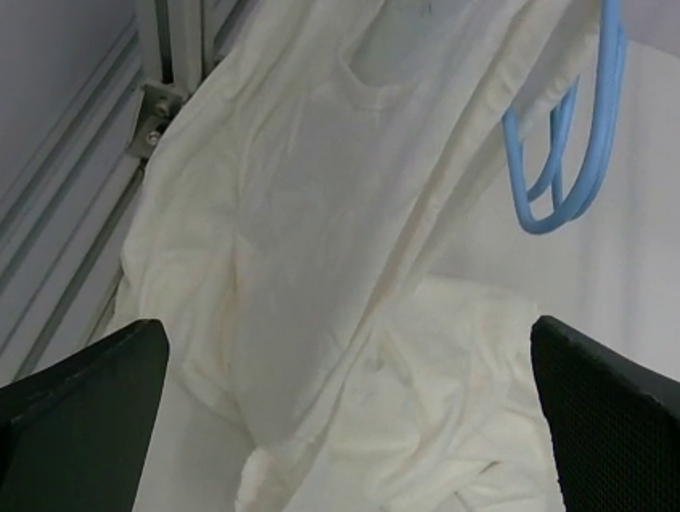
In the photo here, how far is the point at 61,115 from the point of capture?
1.714 ft

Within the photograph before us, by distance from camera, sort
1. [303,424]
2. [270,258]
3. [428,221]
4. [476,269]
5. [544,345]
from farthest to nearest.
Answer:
[476,269] → [270,258] → [303,424] → [428,221] → [544,345]

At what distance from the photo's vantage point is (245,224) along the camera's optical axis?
39.1cm

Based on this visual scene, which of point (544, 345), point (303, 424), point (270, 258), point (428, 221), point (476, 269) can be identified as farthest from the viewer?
point (476, 269)

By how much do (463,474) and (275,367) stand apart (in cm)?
16.7

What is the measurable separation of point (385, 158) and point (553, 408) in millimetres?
122

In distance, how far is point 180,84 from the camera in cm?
44.1

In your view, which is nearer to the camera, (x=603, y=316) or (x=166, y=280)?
(x=166, y=280)

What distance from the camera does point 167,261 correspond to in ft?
1.31

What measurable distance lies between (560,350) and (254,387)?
26.0cm

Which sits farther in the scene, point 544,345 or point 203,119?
point 203,119

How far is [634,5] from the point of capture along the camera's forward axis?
0.67 metres

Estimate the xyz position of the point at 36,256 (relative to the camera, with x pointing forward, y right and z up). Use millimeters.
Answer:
(453, -221, 0)

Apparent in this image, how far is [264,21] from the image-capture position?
435 millimetres

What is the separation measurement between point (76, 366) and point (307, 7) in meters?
0.35

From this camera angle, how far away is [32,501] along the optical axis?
0.291ft

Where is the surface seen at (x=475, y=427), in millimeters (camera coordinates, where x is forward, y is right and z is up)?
(419, 90, -114)

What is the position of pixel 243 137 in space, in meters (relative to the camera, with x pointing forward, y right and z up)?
(0.414, -0.064, 0.078)

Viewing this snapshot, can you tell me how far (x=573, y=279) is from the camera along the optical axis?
1.727ft

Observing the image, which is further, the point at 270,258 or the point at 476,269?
the point at 476,269

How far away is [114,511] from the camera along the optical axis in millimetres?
119

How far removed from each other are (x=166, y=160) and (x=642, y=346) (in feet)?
1.30

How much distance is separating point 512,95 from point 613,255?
430mm
